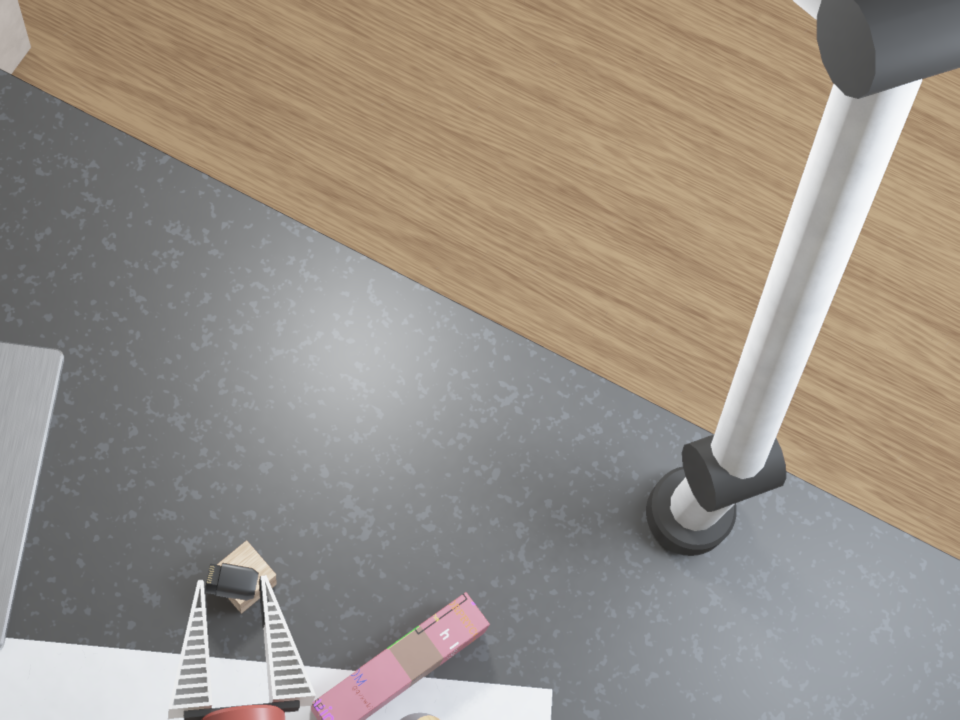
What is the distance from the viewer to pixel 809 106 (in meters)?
2.78

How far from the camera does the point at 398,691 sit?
146.0 centimetres

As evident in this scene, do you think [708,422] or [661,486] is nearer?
[661,486]

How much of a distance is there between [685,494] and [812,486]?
191 mm

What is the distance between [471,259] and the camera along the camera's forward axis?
2597mm

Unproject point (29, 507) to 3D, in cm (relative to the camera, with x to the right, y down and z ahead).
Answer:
(-43.7, 14.3, 150.9)

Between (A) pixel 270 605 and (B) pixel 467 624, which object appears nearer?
(A) pixel 270 605

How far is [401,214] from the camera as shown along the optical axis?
102.78 inches

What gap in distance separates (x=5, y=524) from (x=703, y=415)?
4.375 feet

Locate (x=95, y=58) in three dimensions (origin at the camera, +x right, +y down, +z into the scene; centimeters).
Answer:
(-65.3, -51.2, 264.6)

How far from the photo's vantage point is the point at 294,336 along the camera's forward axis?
161.5 centimetres

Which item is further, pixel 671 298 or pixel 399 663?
pixel 671 298

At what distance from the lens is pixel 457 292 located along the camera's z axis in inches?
101.29

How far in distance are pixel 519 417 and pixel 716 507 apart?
0.913ft

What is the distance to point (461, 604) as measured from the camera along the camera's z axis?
4.893 ft

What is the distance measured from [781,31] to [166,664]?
5.967ft

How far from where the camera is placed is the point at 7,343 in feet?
5.13
